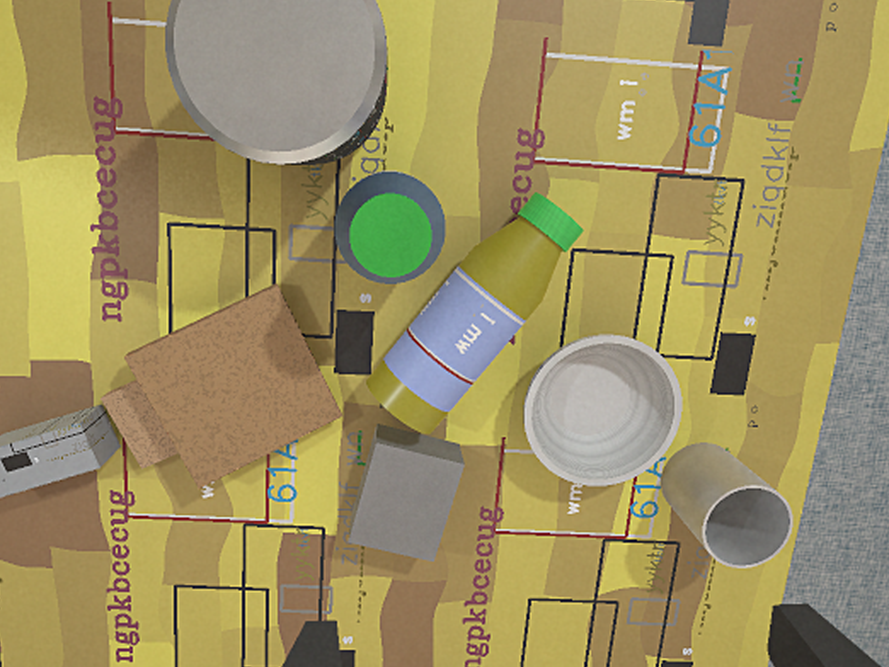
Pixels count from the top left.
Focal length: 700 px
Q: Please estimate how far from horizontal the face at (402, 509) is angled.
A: about 0°
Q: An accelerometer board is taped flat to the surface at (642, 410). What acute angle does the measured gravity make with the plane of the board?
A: about 46°
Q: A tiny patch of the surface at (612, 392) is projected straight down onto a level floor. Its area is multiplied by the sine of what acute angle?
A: about 90°
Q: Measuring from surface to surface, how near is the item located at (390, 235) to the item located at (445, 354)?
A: about 1.7 cm
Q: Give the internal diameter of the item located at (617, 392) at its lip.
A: about 7.3 cm
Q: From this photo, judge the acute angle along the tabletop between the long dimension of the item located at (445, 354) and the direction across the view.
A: about 51°
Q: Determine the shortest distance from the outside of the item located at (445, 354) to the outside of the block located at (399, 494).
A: about 1.2 cm
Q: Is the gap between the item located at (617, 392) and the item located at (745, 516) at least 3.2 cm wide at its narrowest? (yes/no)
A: no
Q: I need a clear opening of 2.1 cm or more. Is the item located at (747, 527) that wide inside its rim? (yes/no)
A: yes
